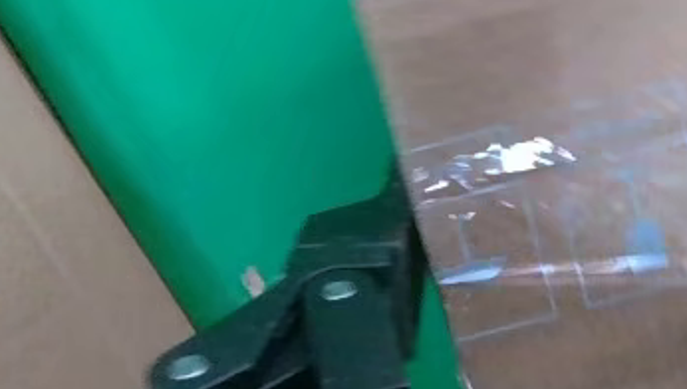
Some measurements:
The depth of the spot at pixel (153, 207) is 301 mm.
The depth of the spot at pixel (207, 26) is 291 mm.
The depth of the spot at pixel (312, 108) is 294 mm.
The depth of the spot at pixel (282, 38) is 290 mm.
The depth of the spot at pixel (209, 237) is 303 mm.
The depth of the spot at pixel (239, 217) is 302 mm.
